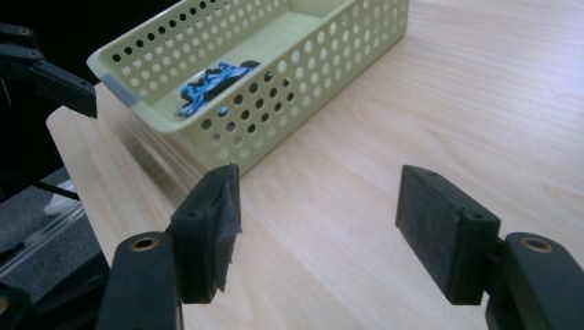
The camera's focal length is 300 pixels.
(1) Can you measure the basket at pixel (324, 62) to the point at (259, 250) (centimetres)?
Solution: ~16.8 cm.
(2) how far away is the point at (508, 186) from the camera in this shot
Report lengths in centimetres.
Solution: ~20.2 cm.
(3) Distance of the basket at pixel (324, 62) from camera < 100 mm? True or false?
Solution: False.
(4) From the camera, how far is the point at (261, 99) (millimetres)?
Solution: ~235 mm.
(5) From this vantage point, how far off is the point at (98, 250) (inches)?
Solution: ~41.7 in.
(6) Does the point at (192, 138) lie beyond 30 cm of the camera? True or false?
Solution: False.
